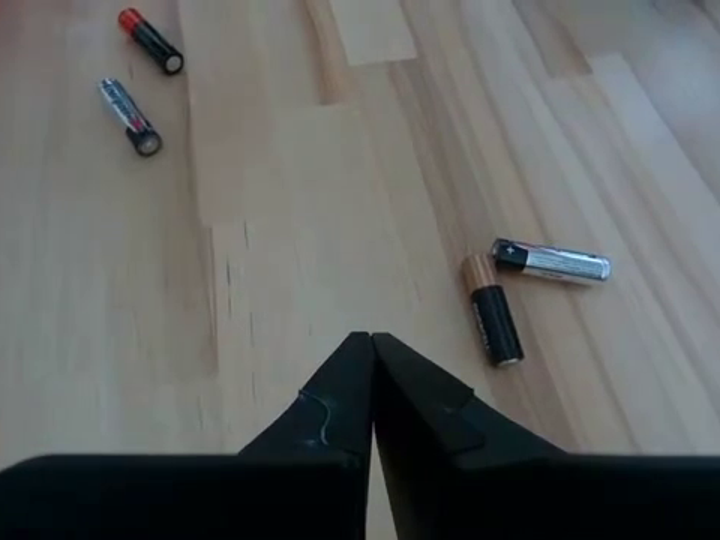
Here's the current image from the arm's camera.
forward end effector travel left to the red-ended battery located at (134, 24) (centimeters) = 21.3
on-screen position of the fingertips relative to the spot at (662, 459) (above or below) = above
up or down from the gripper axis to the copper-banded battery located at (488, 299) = down
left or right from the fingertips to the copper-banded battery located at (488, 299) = right
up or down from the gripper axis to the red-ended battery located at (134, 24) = up
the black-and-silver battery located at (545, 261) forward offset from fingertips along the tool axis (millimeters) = 104
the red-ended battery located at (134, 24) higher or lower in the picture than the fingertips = higher
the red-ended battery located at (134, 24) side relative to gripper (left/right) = left
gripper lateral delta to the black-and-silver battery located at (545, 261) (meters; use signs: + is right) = 0.087
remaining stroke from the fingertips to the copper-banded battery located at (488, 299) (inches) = 3.6
